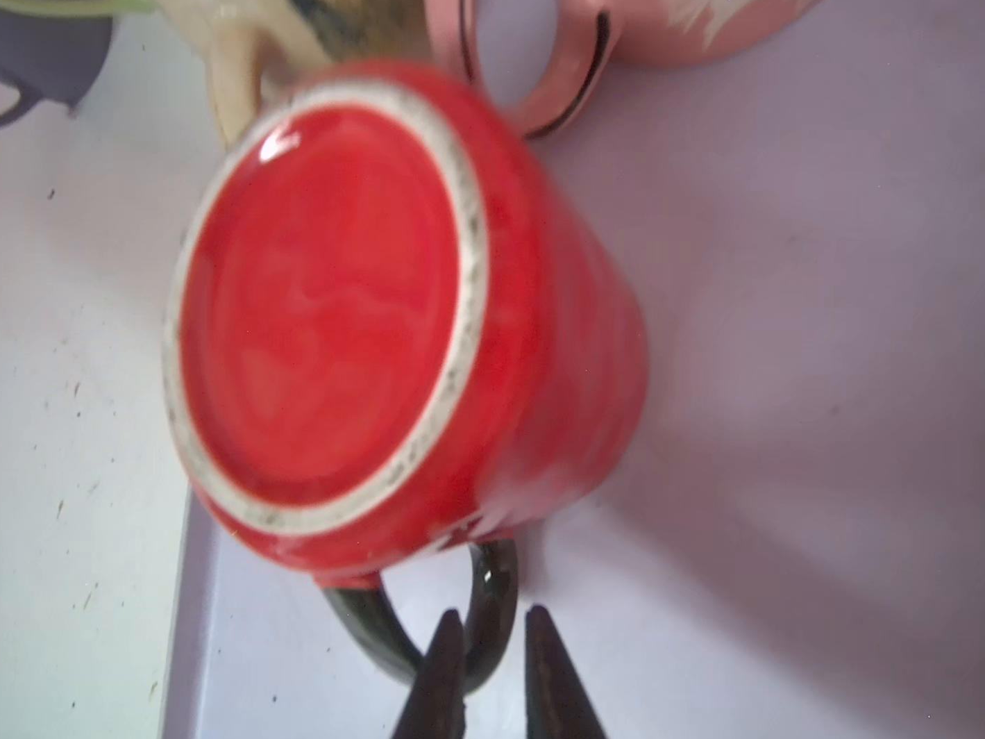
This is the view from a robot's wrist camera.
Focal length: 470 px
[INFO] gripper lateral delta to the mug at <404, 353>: Left 1.0 centimetres
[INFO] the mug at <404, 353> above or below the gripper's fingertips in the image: Above
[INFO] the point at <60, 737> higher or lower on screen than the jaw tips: Lower
